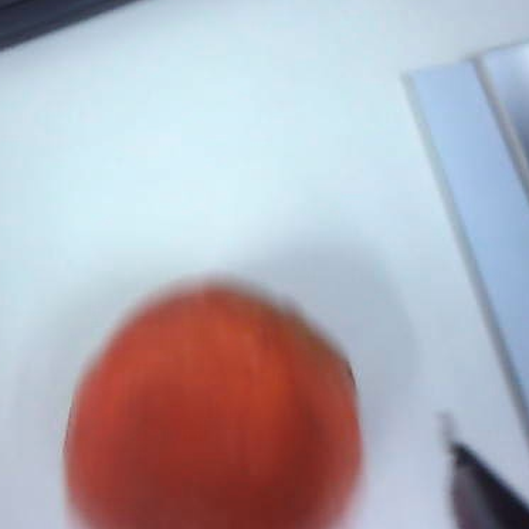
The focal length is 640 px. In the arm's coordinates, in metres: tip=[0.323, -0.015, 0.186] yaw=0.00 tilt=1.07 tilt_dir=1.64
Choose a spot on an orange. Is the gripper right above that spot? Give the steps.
Orange: pixel (214, 413)
Spot straight below the gripper: (239, 517)
Offset right in the picture ≈ -0.005 m
Offset up in the picture ≈ 0.021 m
Picture right, in the arm's axes = (cos(yaw), sin(yaw)) = (cos(0.00), sin(0.00)) = (1.000, 0.000)
Picture up, in the arm's axes = (-sin(yaw), cos(yaw)) = (0.000, 1.000)
Move = offset right · picture right + offset up · picture up = -0.005 · (1.000, 0.000) + 0.021 · (0.000, 1.000) = (-0.005, 0.021) m
Target = tip + move = (0.323, -0.015) + (-0.005, 0.021) = (0.318, 0.006) m
Distance to move = √((-0.005)² + 0.021²) = 0.022 m
Lined up (within 0.02 m)? 0.022 ≥ 0.02, so no
